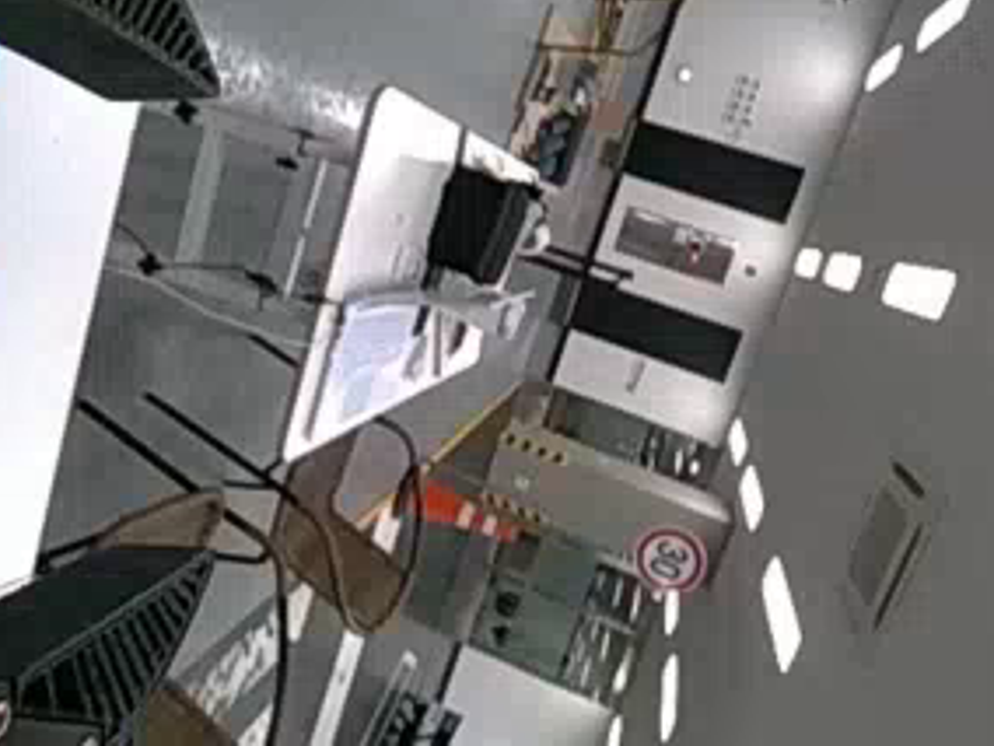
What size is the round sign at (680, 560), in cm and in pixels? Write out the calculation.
Real size: about 44.0 cm
Edges: (638, 560), (705, 560)
Apparent size = 705 - 638 = 67 px
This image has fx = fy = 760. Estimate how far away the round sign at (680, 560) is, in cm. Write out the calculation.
Depth = focal length * real size / apparent size = 760 * 44.0 / 67 = 499.1 cm
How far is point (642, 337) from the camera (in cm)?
953.8
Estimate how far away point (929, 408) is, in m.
3.984
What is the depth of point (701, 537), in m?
7.678
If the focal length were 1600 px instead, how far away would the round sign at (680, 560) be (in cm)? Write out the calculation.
Depth = focal length * real size / apparent size = 1600 * 44.0 / 67 = 1050.7 cm
